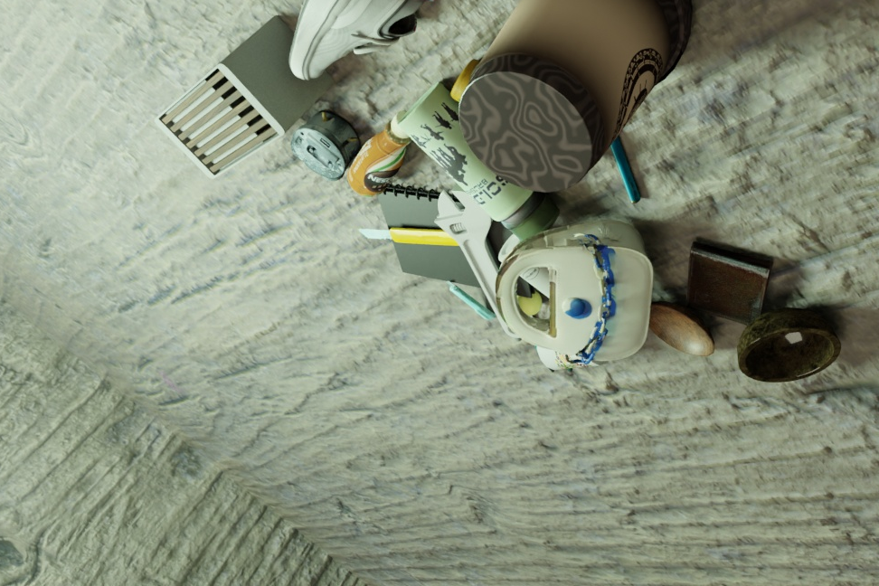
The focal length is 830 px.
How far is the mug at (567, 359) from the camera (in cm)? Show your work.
Opposite edges: (537, 355), (594, 334)
Real size across the line of sight: about 8.9 cm
Size in the image = sqrt((594 - 537)^2 + (355 - 334)^2) = 61 px
Depth = focal length * real size / size in the image = 830 * 8.9 / 61 = 121.1 cm
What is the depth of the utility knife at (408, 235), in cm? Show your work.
Opposite edges: (360, 232), (452, 238)
Real size across the line of sight: about 13.7 cm
Size in the image = sqrt((452 - 360)^2 + (238 - 232)^2) = 92 px
Depth = focal length * real size / size in the image = 830 * 13.7 / 92 = 123.6 cm
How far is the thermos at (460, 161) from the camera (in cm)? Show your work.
Opposite edges: (416, 102), (539, 233)
Real size across the line of sight: about 22.9 cm
Size in the image = sqrt((539 - 416)^2 + (233 - 102)^2) = 180 px
Depth = focal length * real size / size in the image = 830 * 22.9 / 180 = 105.6 cm
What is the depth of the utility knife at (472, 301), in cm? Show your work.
Opposite edges: (448, 283), (495, 319)
Real size across the line of sight: about 9.3 cm
Size in the image = sqrt((495 - 448)^2 + (319 - 283)^2) = 59 px
Depth = focal length * real size / size in the image = 830 * 9.3 / 59 = 130.8 cm
